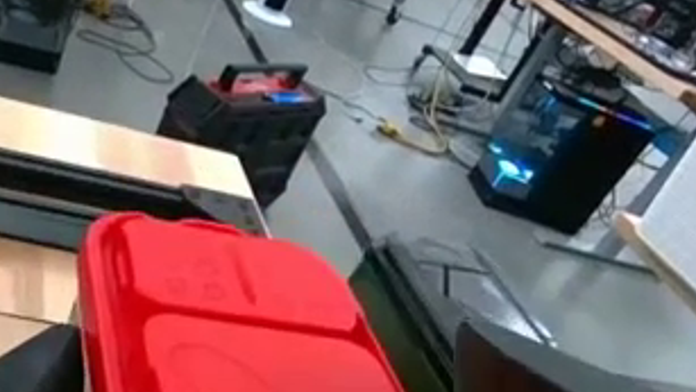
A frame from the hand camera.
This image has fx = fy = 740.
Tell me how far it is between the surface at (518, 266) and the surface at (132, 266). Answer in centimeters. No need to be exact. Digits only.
269
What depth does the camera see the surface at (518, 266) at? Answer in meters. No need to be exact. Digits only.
2.72
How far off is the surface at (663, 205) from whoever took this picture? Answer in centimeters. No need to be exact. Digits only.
99
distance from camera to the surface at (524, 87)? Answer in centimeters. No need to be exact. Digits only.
349
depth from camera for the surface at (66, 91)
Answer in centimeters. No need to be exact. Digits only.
225
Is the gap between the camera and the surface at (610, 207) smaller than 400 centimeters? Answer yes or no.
yes
